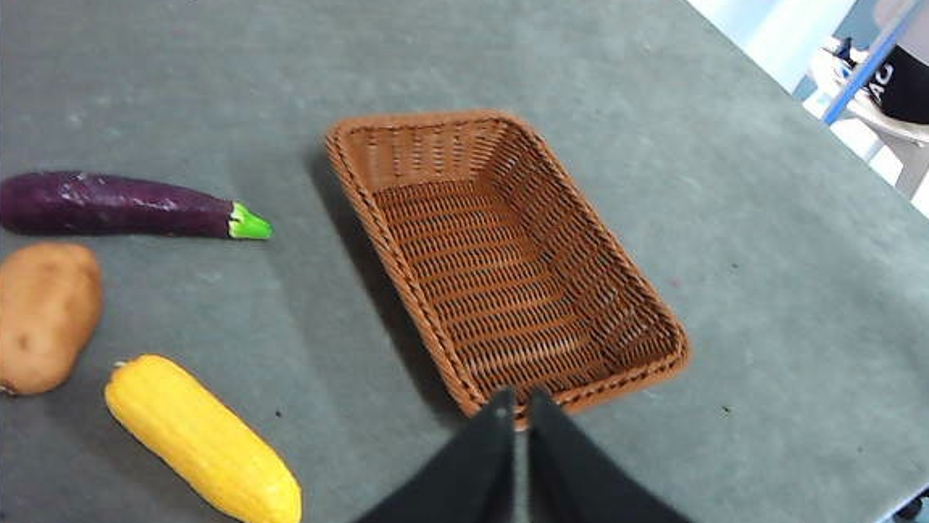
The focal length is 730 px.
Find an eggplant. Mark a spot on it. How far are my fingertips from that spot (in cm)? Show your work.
Where the fingertips would meet: pixel (519, 412), depth: about 13.3 cm
Eggplant: pixel (36, 202), depth: about 46.4 cm
Forward = object depth - fingertip depth = 46.4 - 13.3 = 33.1 cm
Right of the fingertips: about -30.4 cm
Down from the fingertips: about -6.6 cm
Distance = sqrt(forward^2 + right^2 + down^2) = sqrt(33.1^2 + (-30.4)^2 + (-6.6)^2) = 45.4 cm
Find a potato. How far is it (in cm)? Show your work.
Pixel: (47, 283)
Edge pixels: (47, 242), (47, 389)
Size in pixels = 389 - 242 = 147 px
Physical size: about 8.6 cm
Distance from the camera = focal length * physical size / size in pixels = 730 * 8.6 / 147 = 42.7 cm
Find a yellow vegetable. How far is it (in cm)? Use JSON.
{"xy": [155, 396], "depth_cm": 39.9}
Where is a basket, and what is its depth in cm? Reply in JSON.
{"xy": [520, 291], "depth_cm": 59.5}
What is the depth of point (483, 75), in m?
0.812
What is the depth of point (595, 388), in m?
0.481
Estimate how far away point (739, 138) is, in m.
0.918
